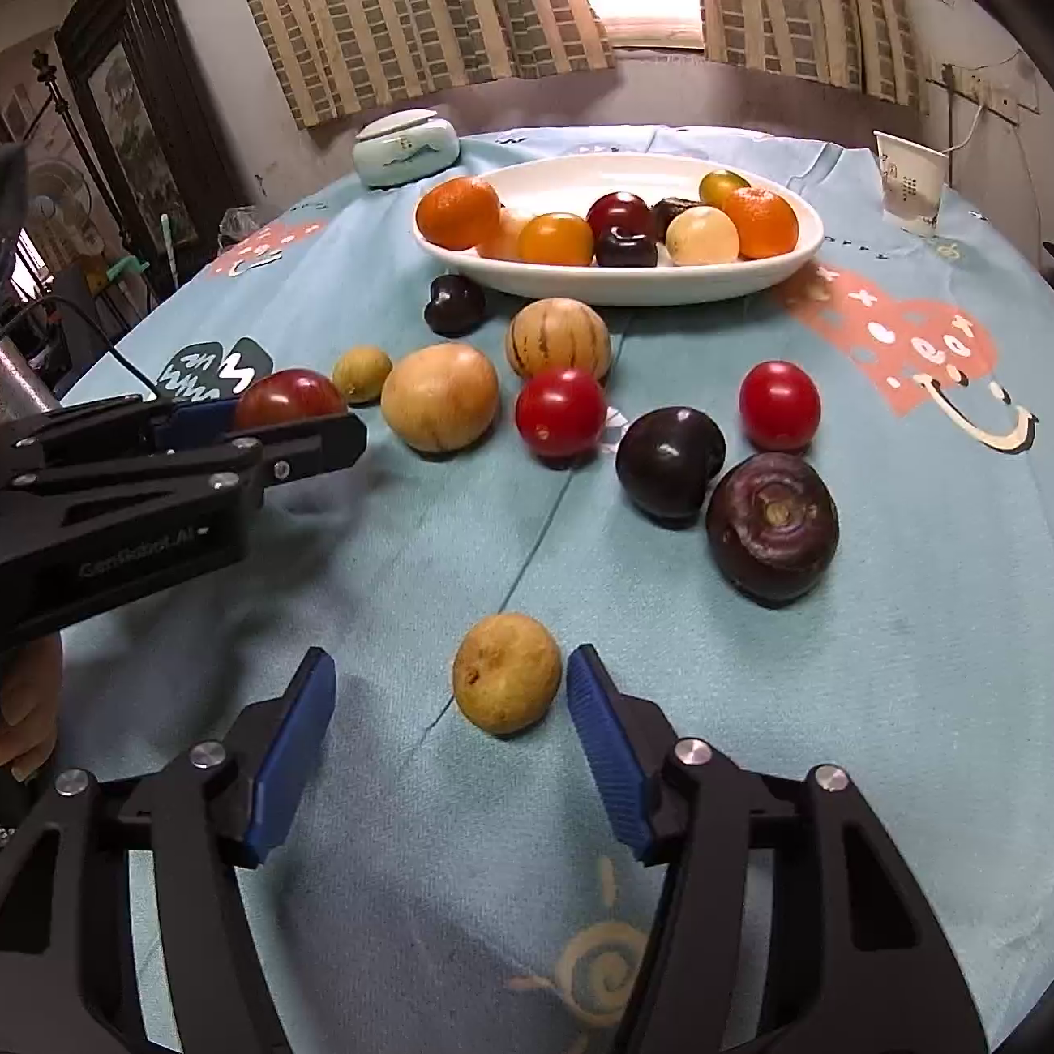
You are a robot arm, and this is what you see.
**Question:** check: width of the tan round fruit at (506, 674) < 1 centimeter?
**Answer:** No.

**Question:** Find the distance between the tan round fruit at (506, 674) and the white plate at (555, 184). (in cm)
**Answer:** Roughly 38 centimeters.

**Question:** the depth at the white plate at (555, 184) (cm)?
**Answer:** Roughly 32 centimeters.

